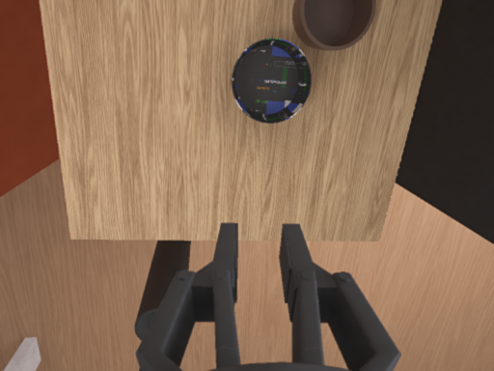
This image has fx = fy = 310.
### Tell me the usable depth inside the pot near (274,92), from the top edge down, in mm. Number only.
41

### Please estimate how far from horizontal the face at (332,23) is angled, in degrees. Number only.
0

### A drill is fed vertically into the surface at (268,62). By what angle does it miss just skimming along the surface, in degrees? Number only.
90

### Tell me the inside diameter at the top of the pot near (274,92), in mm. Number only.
107

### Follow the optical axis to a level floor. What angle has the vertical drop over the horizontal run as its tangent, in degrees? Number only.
68

